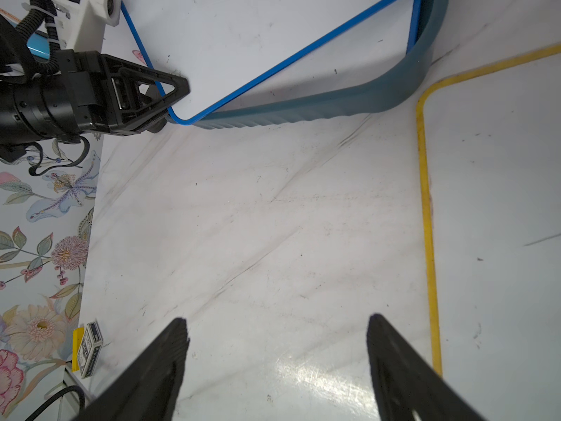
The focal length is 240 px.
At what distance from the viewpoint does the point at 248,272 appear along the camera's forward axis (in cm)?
30.7

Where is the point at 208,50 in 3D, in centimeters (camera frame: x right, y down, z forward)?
(-7.4, -15.3, 23.4)

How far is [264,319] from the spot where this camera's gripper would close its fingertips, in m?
0.203

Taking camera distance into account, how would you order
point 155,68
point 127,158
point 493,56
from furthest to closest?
1. point 127,158
2. point 155,68
3. point 493,56

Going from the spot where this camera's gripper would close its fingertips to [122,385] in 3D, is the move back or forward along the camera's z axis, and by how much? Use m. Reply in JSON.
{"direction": "back", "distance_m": 0.033}

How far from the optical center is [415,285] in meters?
0.203

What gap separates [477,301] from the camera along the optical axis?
17.9 cm

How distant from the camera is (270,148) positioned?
0.310 m

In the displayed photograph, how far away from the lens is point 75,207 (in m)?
0.680

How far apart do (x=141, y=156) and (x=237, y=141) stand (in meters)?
0.312

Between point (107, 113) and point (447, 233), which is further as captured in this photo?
point (107, 113)

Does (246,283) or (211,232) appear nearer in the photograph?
(246,283)

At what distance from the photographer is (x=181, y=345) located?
0.307 feet

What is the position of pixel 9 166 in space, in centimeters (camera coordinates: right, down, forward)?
(-69.1, -10.4, 57.3)

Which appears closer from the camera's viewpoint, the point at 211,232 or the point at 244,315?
the point at 244,315

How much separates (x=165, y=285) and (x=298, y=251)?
274mm

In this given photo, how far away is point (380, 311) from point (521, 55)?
216 millimetres

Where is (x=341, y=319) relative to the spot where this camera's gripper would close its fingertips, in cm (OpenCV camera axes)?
(6.2, 5.1, 13.7)

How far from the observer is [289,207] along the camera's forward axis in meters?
0.283

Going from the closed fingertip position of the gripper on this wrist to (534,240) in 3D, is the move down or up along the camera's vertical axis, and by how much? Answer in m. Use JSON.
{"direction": "up", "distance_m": 0.029}

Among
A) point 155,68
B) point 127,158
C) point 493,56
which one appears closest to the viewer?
point 493,56

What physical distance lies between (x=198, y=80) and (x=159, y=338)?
0.244m

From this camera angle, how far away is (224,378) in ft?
1.012

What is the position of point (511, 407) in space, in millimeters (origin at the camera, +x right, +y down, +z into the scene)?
(153, 121, 164)

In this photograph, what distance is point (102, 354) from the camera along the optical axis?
52.0 cm

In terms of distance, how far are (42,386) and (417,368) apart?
0.940m

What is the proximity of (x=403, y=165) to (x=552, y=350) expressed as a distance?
0.148 m
